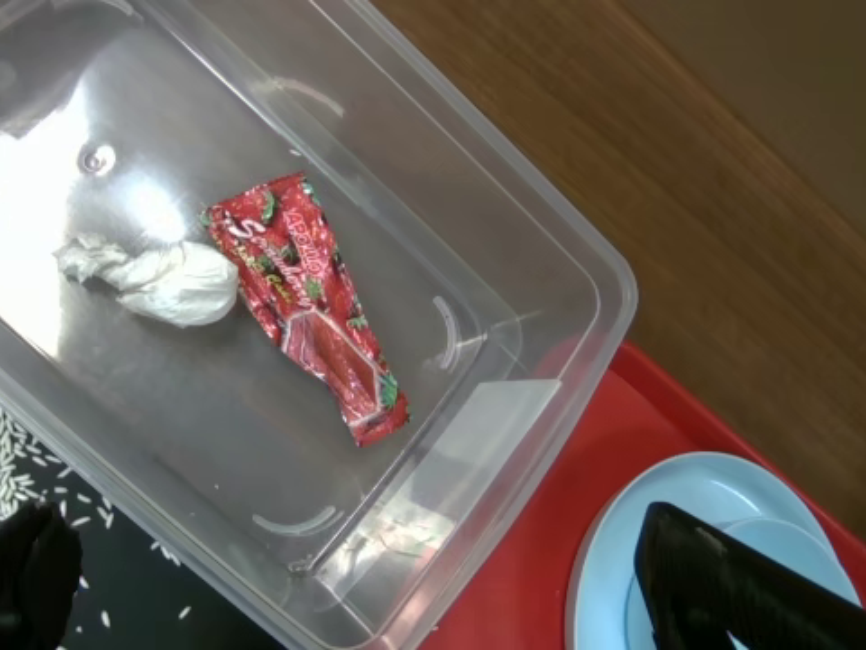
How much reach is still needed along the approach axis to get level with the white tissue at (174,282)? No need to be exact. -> 16 cm
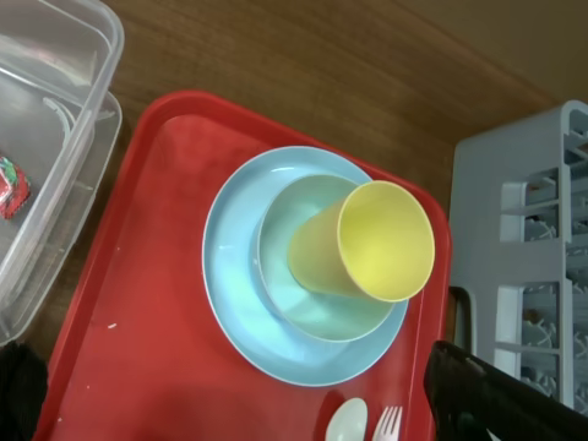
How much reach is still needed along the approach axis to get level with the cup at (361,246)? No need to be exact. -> 16 cm
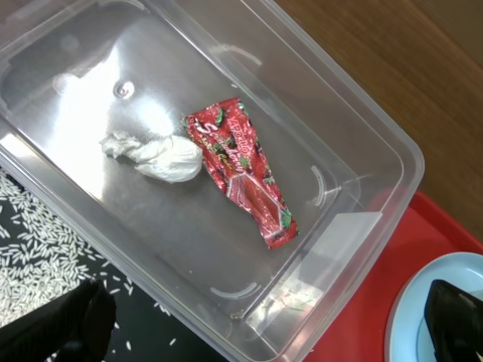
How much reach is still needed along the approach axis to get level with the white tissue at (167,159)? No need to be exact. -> 16 cm
